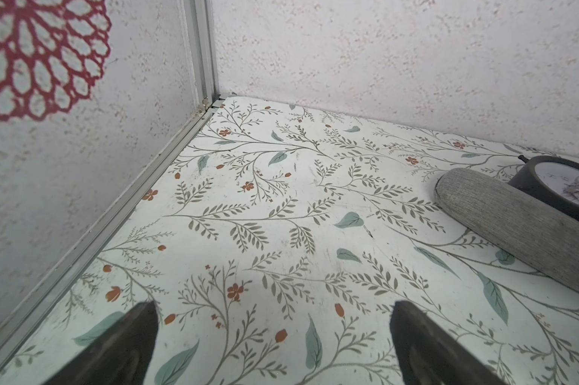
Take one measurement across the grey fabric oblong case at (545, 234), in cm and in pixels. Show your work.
True size ≈ 5.2 cm
Edge pixels: (528, 265), (559, 211)
Apparent size = √((559 − 528)² + (265 − 211)²) = 62 px
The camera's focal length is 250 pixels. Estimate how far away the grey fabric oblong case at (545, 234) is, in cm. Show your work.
Distance from the camera = focal length × true size ÷ apparent size = 250 × 5.2 ÷ 62 = 21.0 cm
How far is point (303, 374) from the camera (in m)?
0.171
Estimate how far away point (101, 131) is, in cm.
28.5
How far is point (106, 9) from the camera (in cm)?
26.0
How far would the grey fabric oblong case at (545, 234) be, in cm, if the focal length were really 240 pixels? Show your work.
Distance from the camera = focal length × true size ÷ apparent size = 240 × 5.2 ÷ 62 = 20.1 cm
